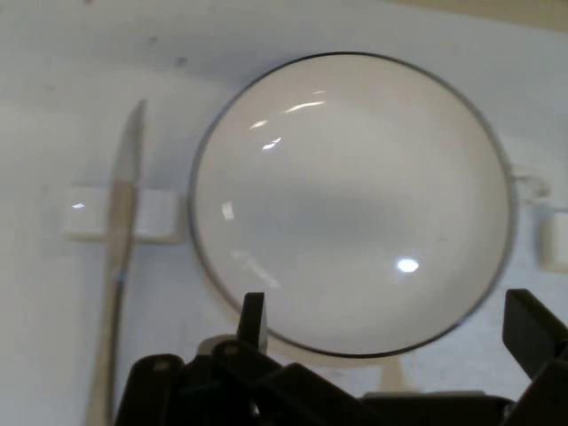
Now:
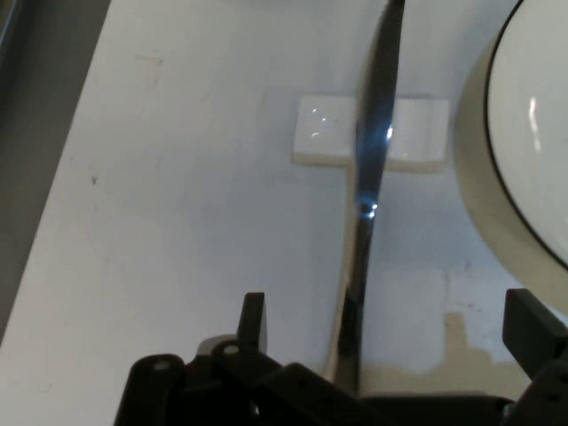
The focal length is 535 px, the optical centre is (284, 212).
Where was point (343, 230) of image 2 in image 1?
[103, 292]
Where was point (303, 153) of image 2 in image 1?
[68, 232]
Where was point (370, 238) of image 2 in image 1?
[123, 298]
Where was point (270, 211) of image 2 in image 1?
[44, 280]
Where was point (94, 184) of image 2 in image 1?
out of view
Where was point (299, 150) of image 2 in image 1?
[65, 230]
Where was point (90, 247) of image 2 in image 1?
out of view
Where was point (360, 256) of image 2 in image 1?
[115, 313]
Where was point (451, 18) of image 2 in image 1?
[190, 125]
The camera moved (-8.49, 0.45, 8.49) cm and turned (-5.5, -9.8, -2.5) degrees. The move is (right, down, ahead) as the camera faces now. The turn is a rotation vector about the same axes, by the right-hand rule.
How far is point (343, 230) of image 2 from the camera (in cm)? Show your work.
Same point in image 1: (103, 292)
Lens distortion: small
Corrected for the turn = (103, 292) rotated by (5.5, 9.8, 2.5) degrees = (199, 232)
Disparity in x = 199 - 343 = -144 px
Pixels from centre = 199 - 284 = -85 px
Depth = (focal length * move right - pixels from centre * move ahead) / disparity = (535 * (-8.49) - (-85) * 8.49) / (-144) = (-4542.15 - (-721.65)) / (-144) = -3820.5 / (-144) = 26.5 cm
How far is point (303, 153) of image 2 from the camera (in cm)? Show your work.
Same point in image 1: (68, 232)
Lens distortion: small
Corrected for the turn = (68, 232) rotated by (5.5, 9.8, 2.5) degrees = (169, 174)
Disparity in x = 169 - 303 = -134 px
Pixels from centre = 169 - 284 = -115 px
Depth = (focal length * move right - pixels from centre * move ahead) / disparity = (535 * (-8.49) - (-115) * 8.49) / (-134) = (-4542.15 - (-976.35)) / (-134) = -3565.8 / (-134) = 26.6 cm
